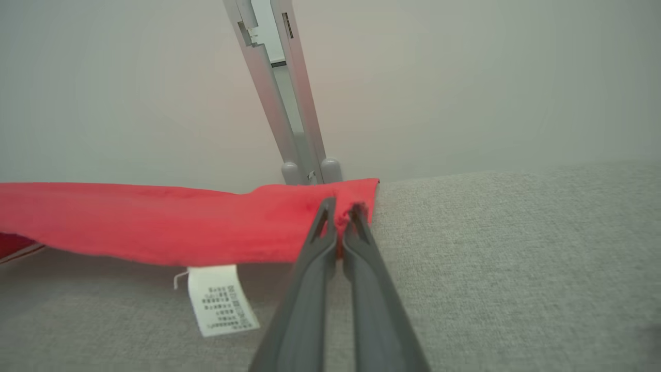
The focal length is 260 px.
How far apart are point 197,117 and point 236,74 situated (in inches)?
4.94

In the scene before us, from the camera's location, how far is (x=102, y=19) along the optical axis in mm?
400

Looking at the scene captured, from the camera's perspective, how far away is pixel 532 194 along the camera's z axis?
0.659 ft

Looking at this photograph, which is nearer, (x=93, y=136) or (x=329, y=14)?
(x=329, y=14)

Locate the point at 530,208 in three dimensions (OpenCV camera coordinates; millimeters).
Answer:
(149, 18, 188)

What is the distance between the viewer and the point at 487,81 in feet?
1.419

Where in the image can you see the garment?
(155, 222)

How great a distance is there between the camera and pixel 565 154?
507mm

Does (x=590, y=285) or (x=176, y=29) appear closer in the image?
(x=590, y=285)

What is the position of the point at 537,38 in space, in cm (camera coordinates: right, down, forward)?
(32.7, -23.1, 39.1)

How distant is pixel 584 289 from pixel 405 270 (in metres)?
0.094

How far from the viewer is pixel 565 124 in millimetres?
471

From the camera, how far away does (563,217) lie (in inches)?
6.88

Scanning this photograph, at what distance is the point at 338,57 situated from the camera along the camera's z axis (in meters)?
0.421

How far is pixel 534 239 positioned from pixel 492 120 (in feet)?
1.263

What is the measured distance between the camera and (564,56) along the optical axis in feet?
1.324

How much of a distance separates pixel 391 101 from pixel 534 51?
23.7 cm

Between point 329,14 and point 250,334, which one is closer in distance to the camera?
point 250,334

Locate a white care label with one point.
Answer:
[222, 299]
